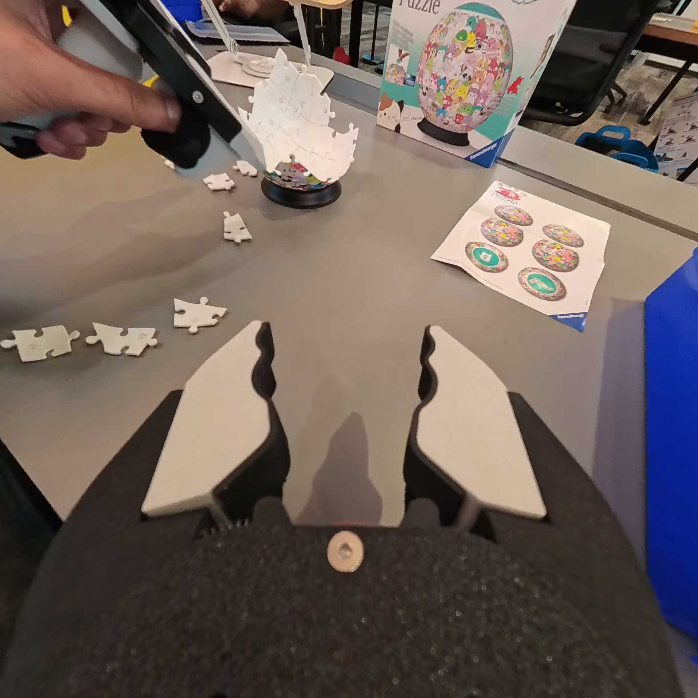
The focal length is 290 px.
sensor-to-pixel <274, 283> distance (centimeters):
25.1
farther target (pixel <615, 120>, pixel <160, 301>):
pixel <615, 120>
pixel <464, 84> z-depth (centimeters):
36.9
measured depth of pixel <695, 116> (centimeters):
147.3
range to pixel <193, 288> (centimeters):
23.9
depth of pixel <194, 366> (centimeters):
20.1
